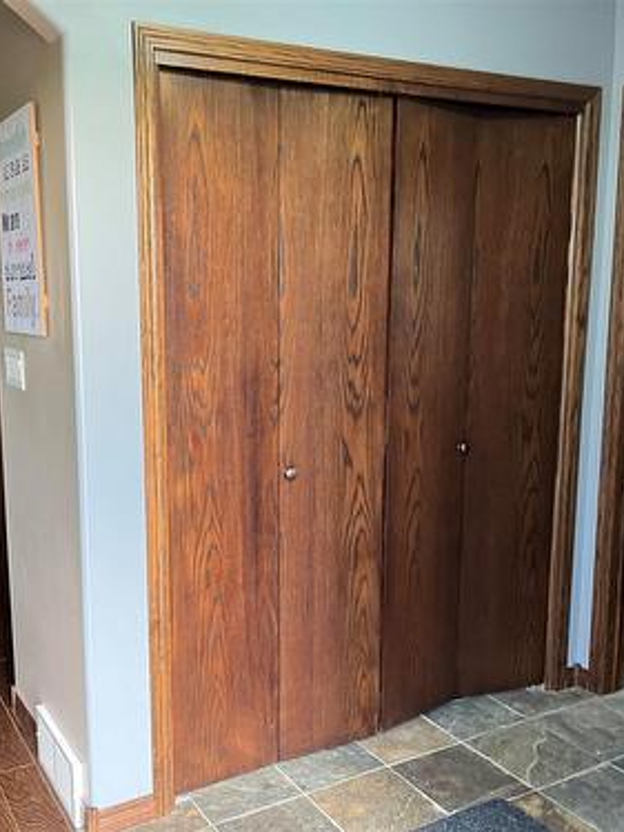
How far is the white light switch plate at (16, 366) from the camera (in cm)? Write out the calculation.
Endpoints: (14, 348), (15, 389)
Physical span ≈ 12.5 cm
Span in the image = √((15 − 14)² + (389 − 348)²) = 41 px
Focal length ≈ 790 px
Distance from the camera = focal length × physical span / span in the image = 790 × 12.5 / 41 = 240.9 cm
